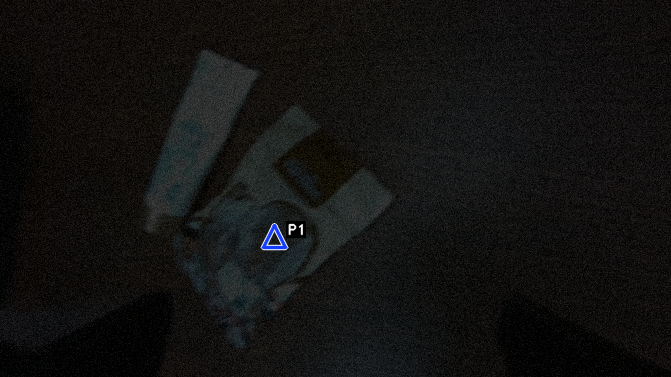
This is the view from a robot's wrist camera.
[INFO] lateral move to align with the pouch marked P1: left: 6.0 cm
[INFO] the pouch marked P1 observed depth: 34.8 cm
